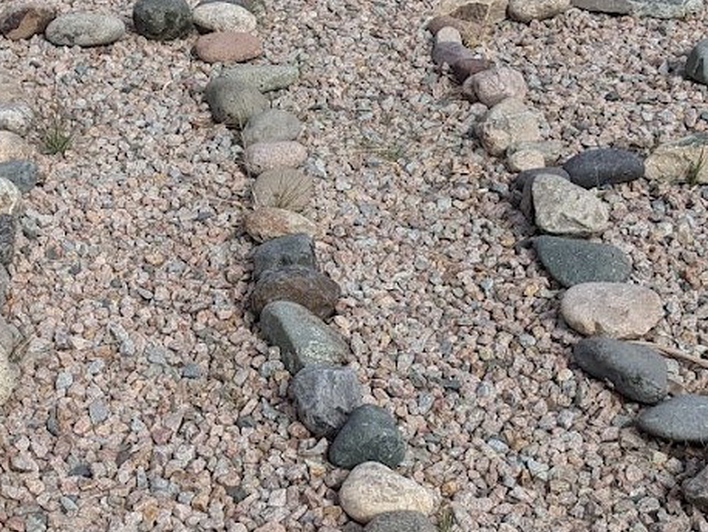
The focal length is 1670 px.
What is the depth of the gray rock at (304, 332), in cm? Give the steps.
Endpoints: (275, 300), (324, 365)
Actual span ~ 21.4 cm
Span in the image = sqrt((324 - 275)**2 + (365 - 300)**2) = 81 px
Depth = focal length * actual span / span in the image = 1670 * 21.4 / 81 = 441.2 cm
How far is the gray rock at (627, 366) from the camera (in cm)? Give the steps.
Endpoints: (572, 350), (670, 384)
Actual span ~ 25.6 cm
Span in the image = sqrt((670 - 572)**2 + (384 - 350)**2) = 104 px
Depth = focal length * actual span / span in the image = 1670 * 25.6 / 104 = 411.1 cm
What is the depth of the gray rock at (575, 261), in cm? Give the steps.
Endpoints: (536, 258), (632, 270)
Actual span ~ 27.2 cm
Span in the image = sqrt((632 - 536)**2 + (270 - 258)**2) = 97 px
Depth = focal length * actual span / span in the image = 1670 * 27.2 / 97 = 468.3 cm
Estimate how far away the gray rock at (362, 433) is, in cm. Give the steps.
Endpoints: (328, 445), (406, 445)
Actual span ~ 18.1 cm
Span in the image = 406 - 328 = 78 px
Depth = focal length * actual span / span in the image = 1670 * 18.1 / 78 = 387.5 cm
